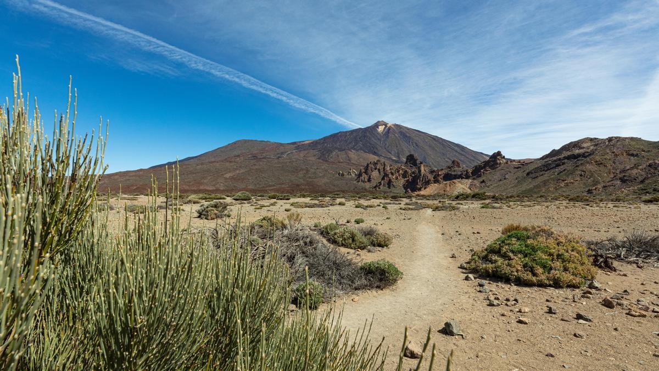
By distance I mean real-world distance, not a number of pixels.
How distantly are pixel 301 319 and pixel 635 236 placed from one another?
38.2 ft

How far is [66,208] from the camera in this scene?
1593 millimetres

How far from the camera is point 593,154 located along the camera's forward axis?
59938mm

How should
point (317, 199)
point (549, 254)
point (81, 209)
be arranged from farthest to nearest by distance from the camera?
point (317, 199) > point (549, 254) > point (81, 209)

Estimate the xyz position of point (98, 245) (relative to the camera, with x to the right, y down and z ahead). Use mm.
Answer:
(-1760, 460, 2252)

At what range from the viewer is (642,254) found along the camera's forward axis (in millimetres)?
8094

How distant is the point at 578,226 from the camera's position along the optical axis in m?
14.1

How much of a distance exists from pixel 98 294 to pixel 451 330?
15.0 ft

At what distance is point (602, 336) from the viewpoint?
13.8ft

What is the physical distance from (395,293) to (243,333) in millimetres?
4899

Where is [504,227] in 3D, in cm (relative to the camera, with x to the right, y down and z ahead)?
(804, 191, 1354)

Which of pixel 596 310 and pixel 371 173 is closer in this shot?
pixel 596 310

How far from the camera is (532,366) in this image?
367 centimetres

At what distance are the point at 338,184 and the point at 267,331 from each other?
70.4 m

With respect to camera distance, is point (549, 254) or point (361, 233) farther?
point (361, 233)

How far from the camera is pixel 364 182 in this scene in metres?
77.1

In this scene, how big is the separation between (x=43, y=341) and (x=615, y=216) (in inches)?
922

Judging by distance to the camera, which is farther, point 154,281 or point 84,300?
point 84,300

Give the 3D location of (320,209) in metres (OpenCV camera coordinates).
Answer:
(-0.76, 1.98, 24.77)

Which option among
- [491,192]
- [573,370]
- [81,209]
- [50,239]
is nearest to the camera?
[50,239]

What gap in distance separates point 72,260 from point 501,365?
4657 mm

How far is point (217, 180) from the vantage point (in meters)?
69.4

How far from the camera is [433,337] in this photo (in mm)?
4535
